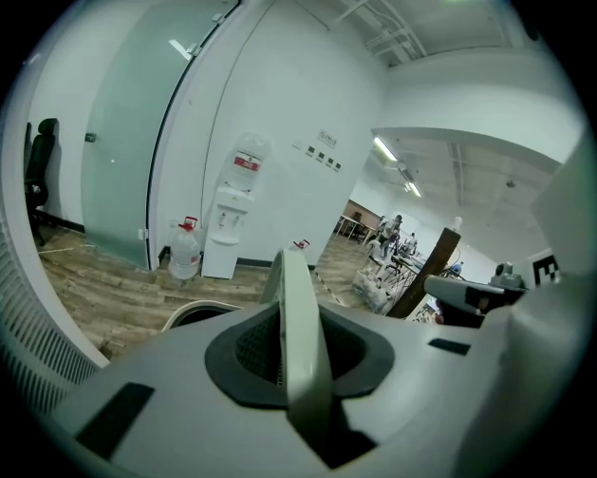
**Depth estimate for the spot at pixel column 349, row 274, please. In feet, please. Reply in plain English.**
I'd say 7.8 feet.

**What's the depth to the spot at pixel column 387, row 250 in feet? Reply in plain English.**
Around 8.2 feet.

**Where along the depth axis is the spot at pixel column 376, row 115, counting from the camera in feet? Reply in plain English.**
Roughly 4.2 feet from the viewpoint.

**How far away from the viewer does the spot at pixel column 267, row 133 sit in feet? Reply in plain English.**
Its depth is about 3.4 feet.

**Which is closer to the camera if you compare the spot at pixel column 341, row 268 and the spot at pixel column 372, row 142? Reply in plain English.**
The spot at pixel column 372, row 142 is closer to the camera.

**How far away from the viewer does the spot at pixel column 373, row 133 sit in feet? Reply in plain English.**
I'd estimate 4.5 feet.

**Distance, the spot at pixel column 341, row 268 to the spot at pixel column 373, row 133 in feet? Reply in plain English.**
The distance is about 6.9 feet.

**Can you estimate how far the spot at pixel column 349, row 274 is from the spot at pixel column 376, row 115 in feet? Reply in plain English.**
Roughly 7.8 feet.

